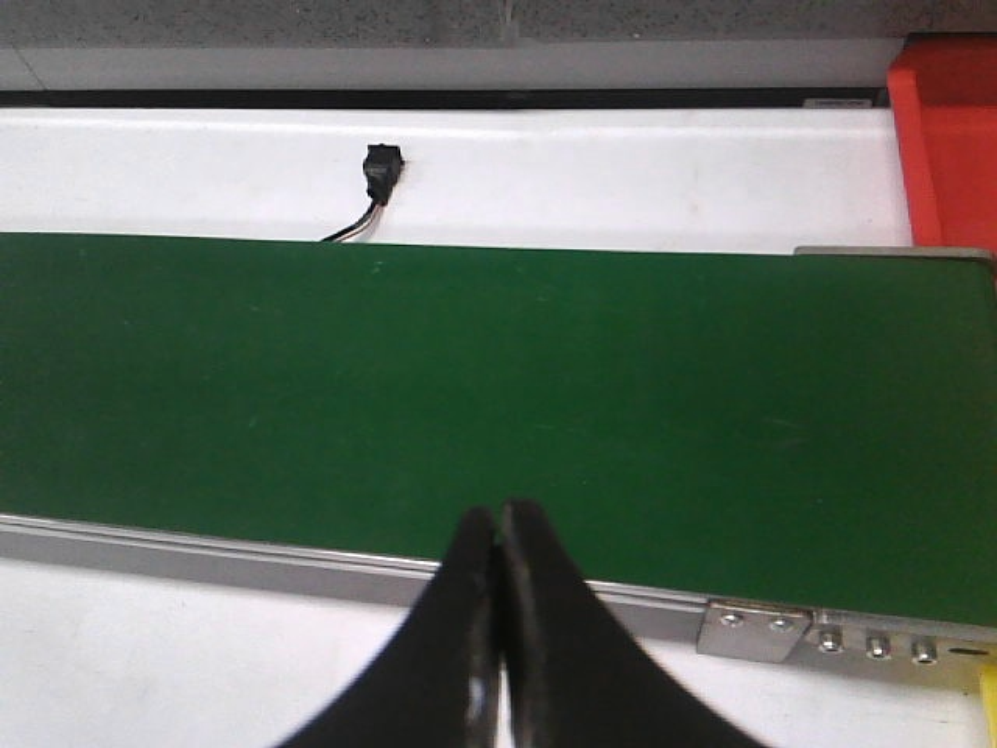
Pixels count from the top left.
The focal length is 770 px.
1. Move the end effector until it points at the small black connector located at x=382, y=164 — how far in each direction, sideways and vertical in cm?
The move is 7.5 centimeters to the left and 1.5 centimeters up.
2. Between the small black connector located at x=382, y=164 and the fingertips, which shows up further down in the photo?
The fingertips are further down in the photo.
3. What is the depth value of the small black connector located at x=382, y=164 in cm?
Roughly 47.7 centimeters.
